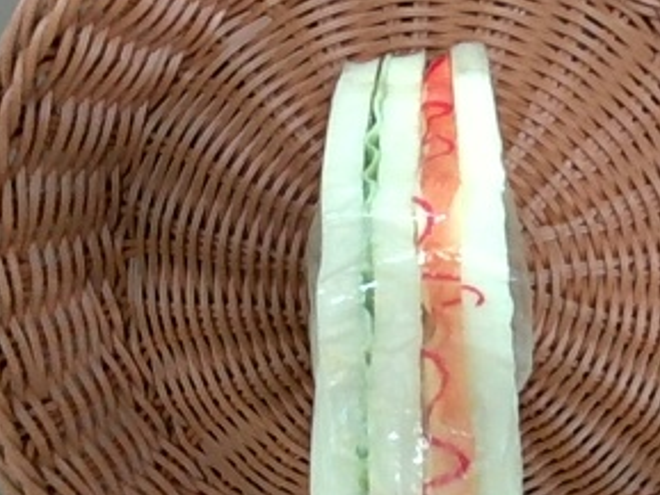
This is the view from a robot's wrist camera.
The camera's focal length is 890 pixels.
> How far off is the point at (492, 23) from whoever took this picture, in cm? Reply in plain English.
The point at (492, 23) appears at a camera distance of 28.3 centimetres.
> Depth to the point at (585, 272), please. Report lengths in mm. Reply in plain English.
The z-distance from the camera to the point at (585, 272) is 287 millimetres.
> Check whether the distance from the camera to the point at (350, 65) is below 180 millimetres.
No
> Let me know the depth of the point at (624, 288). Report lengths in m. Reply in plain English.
The range from the camera to the point at (624, 288) is 0.288 metres.
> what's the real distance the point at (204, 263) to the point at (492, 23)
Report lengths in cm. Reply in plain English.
The point at (492, 23) lies at a distance from the point at (204, 263) of about 12.5 centimetres.
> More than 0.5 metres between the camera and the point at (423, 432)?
No
